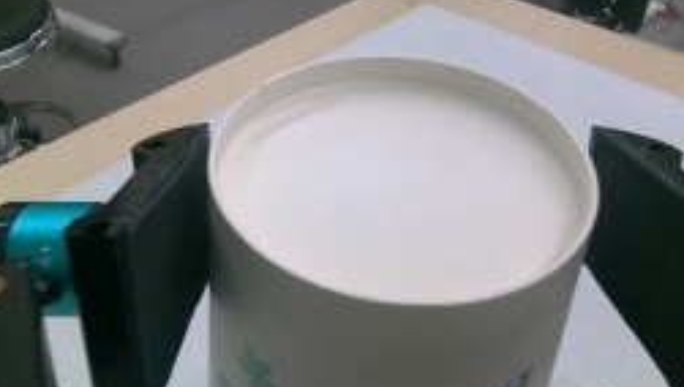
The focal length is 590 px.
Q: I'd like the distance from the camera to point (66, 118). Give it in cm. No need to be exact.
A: 138 cm
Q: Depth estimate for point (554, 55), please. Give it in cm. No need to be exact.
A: 47 cm
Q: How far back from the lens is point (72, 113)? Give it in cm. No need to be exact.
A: 143 cm
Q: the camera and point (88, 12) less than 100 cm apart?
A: no
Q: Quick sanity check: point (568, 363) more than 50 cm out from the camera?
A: no
